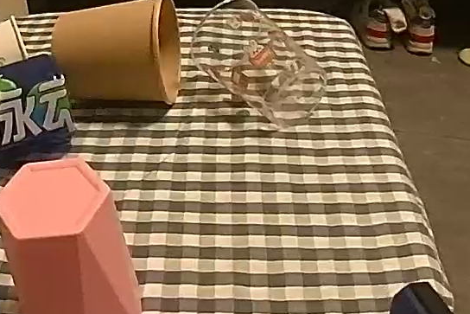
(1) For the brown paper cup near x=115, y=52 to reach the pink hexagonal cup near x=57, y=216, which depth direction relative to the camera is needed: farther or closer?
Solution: closer
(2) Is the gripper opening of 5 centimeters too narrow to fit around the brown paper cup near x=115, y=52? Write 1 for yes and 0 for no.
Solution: 1
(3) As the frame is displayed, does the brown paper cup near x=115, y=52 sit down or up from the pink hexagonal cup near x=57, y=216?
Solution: up
